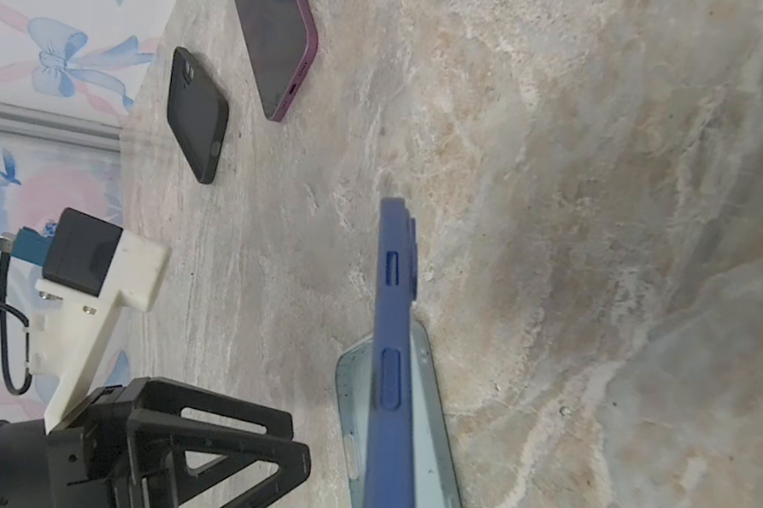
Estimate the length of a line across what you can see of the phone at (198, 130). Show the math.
Real size ~ 10.6 cm
Endpoints: (198, 61), (198, 182)
Size in pixels = 182 - 61 = 121 px
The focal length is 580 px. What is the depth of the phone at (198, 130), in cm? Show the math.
Distance from the camera = focal length * real size / size in pixels = 580 * 10.6 / 121 = 50.8 cm
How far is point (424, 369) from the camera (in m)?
0.274
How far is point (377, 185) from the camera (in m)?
0.312
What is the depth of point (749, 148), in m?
0.163
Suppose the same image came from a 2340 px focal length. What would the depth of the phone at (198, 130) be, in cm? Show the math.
Distance from the camera = focal length * real size / size in pixels = 2340 * 10.6 / 121 = 205.0 cm
